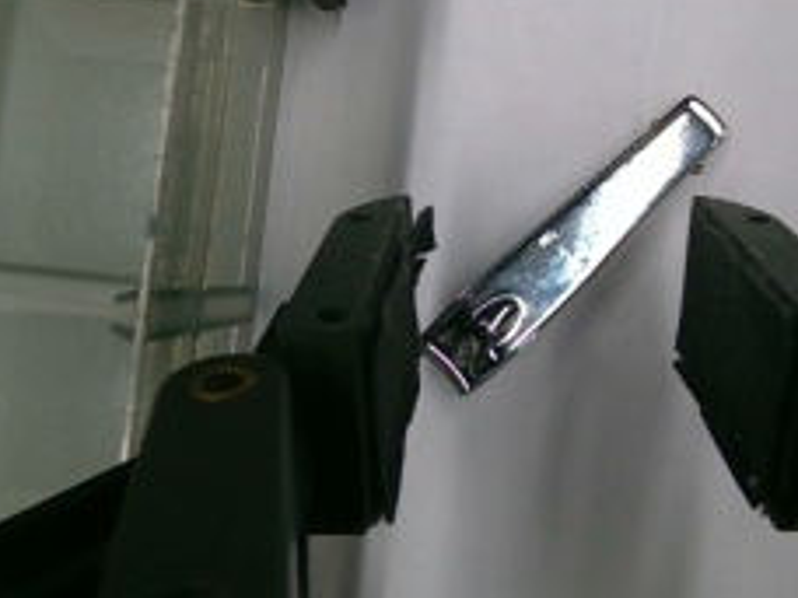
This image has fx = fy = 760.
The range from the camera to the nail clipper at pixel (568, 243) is 4 inches.
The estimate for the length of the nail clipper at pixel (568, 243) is 2 inches.
